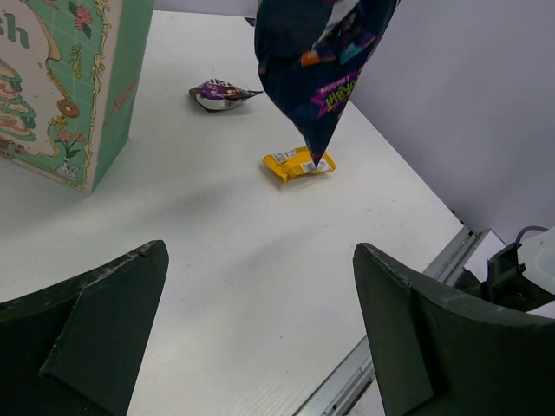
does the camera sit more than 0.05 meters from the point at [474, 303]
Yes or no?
yes
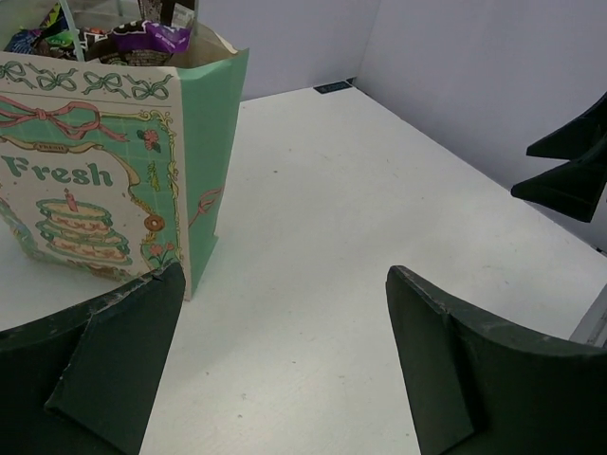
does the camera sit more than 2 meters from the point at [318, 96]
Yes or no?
no
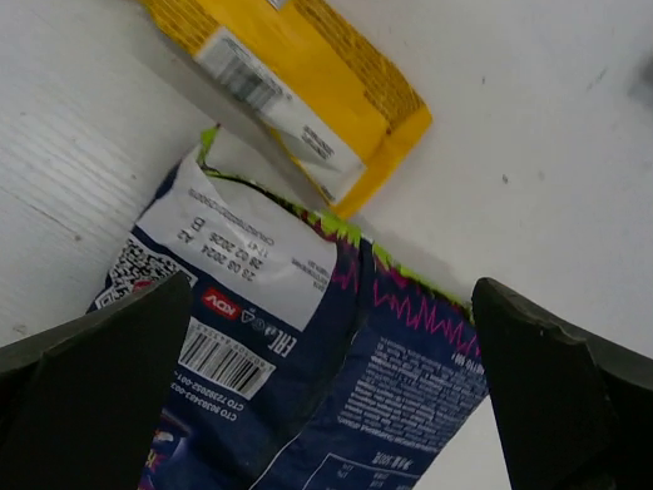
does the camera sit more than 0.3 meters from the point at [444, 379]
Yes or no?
no
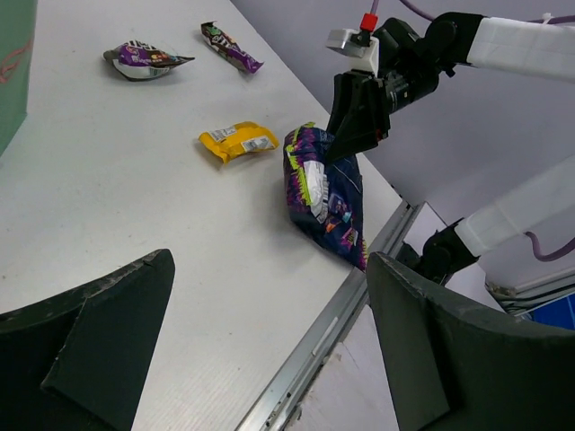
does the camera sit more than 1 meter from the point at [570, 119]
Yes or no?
no
